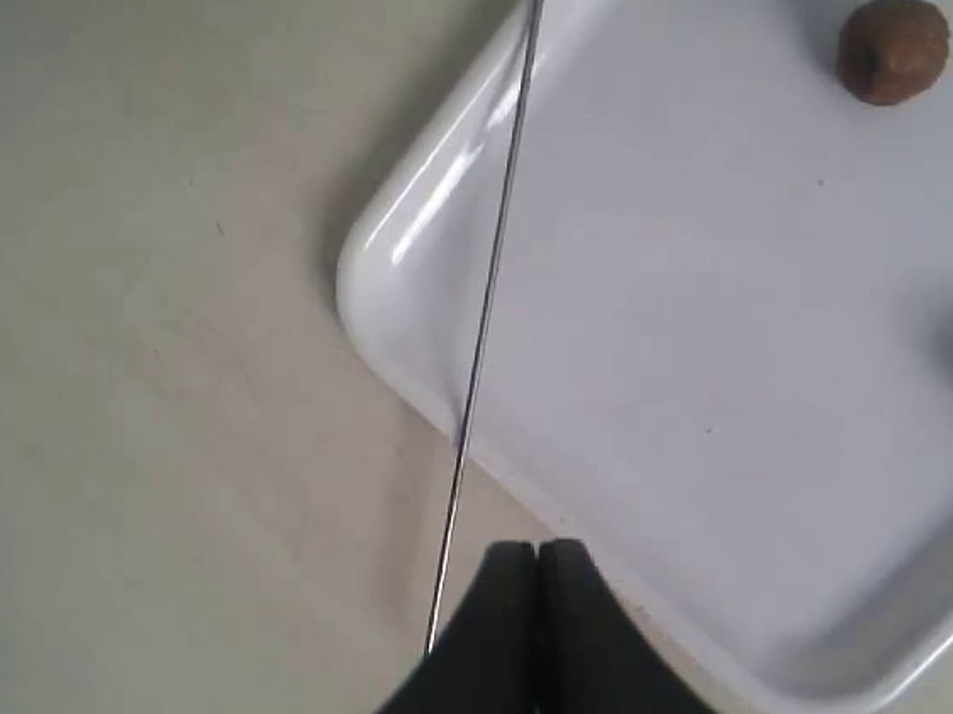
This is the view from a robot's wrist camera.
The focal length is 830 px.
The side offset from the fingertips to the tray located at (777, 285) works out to 6.7 cm right.
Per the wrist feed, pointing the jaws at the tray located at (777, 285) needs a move up.
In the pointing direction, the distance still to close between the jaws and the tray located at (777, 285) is 11.8 cm.
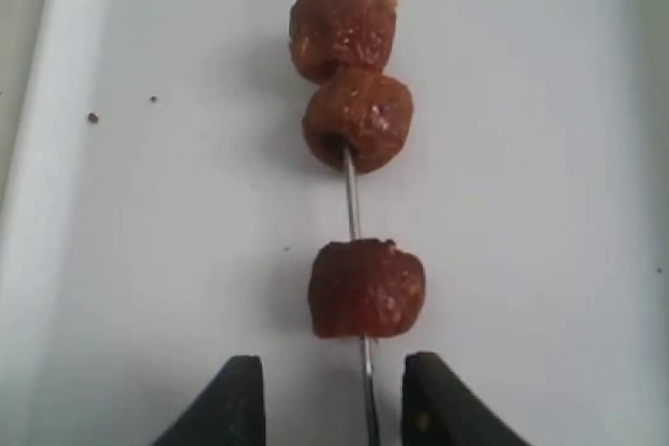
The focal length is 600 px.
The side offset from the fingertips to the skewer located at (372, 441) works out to 0.7 cm right.
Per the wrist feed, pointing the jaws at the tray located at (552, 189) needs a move up.
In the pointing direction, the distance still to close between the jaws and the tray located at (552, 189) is 2.6 cm.
